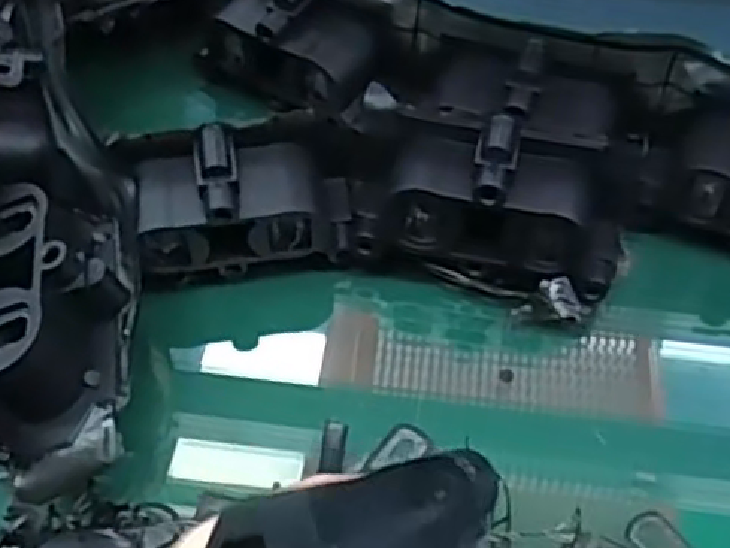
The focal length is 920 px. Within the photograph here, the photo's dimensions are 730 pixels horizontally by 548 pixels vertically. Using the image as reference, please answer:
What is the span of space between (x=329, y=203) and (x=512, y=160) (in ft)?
0.25

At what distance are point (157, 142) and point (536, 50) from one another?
15.2cm

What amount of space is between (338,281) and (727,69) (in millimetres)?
172

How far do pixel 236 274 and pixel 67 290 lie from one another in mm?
81

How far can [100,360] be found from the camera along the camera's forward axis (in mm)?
306

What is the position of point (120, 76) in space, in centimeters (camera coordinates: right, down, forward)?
(-12.0, -9.6, 44.8)

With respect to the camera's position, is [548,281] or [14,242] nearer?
[14,242]

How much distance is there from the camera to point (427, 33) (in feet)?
1.27

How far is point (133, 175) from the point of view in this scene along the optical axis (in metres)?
0.34

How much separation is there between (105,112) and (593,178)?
24.2 cm

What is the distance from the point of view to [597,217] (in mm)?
350

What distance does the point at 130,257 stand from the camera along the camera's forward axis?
331 millimetres

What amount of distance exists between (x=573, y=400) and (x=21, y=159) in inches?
19.64

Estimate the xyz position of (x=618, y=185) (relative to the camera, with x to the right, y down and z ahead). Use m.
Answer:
(0.097, -0.034, 0.351)

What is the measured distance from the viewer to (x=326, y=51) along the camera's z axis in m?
0.39

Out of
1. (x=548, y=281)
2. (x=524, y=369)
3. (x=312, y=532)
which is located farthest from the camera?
(x=524, y=369)

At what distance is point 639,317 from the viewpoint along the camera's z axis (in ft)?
2.34

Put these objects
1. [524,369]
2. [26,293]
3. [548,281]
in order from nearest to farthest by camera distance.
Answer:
[26,293] < [548,281] < [524,369]

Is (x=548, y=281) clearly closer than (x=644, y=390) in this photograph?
Yes

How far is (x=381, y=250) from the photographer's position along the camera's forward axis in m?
0.35

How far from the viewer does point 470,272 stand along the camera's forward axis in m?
0.35

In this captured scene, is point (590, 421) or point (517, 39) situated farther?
point (590, 421)

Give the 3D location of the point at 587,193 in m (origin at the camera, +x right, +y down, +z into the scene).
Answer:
(0.084, -0.030, 0.346)
